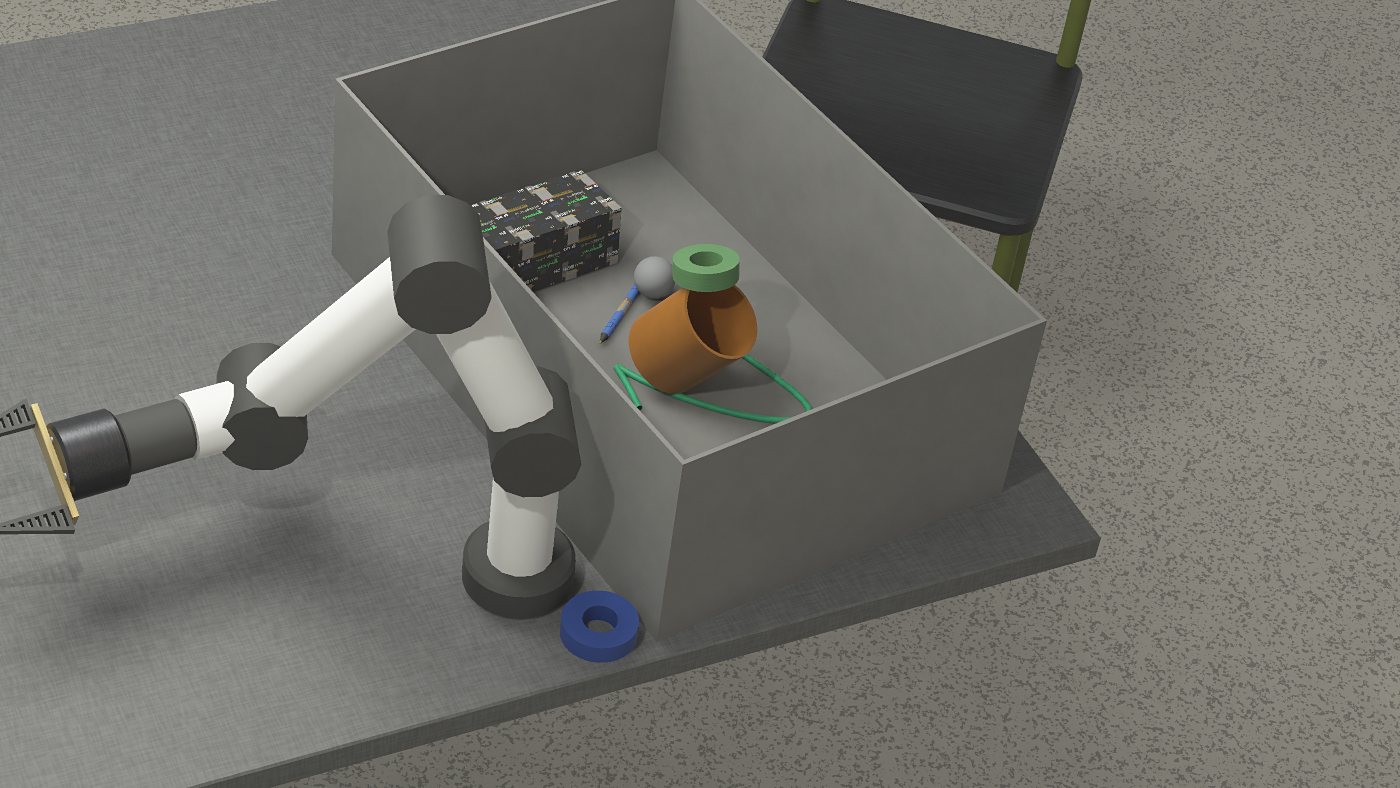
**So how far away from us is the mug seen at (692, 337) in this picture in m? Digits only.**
2.5

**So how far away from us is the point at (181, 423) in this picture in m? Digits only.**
2.2

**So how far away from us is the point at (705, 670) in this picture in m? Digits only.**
3.5

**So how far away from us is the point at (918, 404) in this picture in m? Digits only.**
2.3

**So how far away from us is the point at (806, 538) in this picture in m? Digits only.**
2.4

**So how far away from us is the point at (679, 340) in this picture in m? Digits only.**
2.5

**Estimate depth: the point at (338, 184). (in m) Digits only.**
2.6

